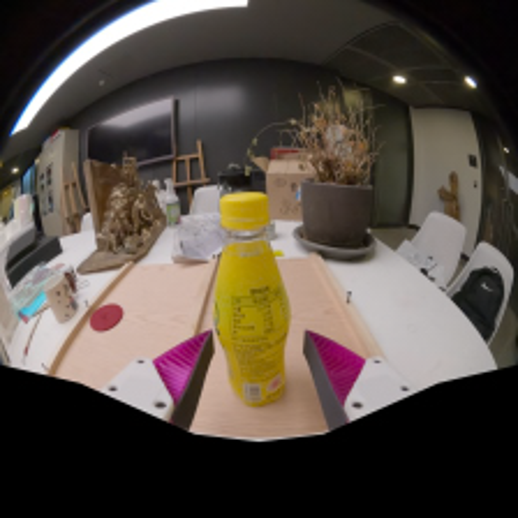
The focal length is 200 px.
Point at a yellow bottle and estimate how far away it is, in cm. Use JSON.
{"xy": [253, 313], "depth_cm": 13.2}
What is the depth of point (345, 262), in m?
0.52
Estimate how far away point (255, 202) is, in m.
0.11
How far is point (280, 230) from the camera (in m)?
0.78
